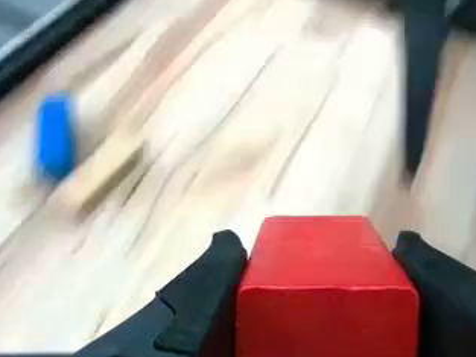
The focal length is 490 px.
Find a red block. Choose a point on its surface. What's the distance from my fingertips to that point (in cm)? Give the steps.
Where the fingertips would meet: pixel (314, 258), depth ≈ 11.0 cm
Red block: pixel (327, 328), depth ≈ 7.5 cm
Ahead = object depth - fingertip depth = 7.5 - 11.0 = -3.5 cm
Right of the fingertips ≈ -0.1 cm
Down from the fingertips ≈ 0.5 cm
Total distance = sqrt(ahead^2 + right^2 + down^2) = sqrt((-3.5)^2 + (-0.1)^2 + 0.5^2) = 3.5 cm
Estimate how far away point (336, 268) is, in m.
0.084
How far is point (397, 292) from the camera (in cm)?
7.5
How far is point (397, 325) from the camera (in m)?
0.075
